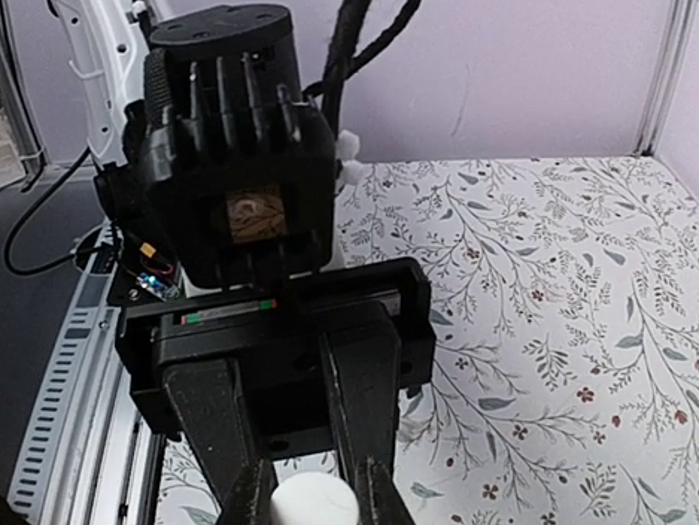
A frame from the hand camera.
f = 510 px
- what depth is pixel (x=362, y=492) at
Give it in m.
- about 0.083 m
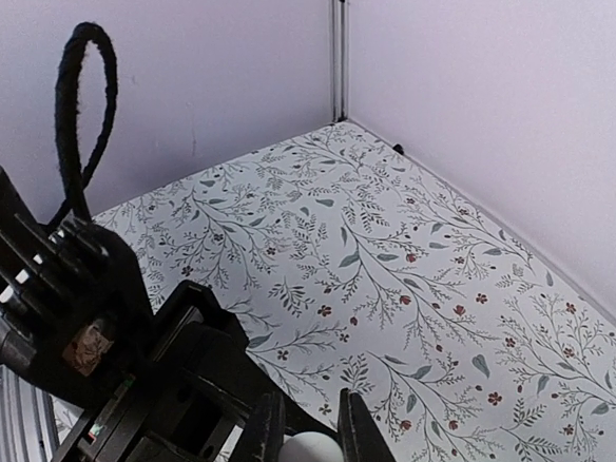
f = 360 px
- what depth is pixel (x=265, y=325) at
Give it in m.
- about 0.434 m
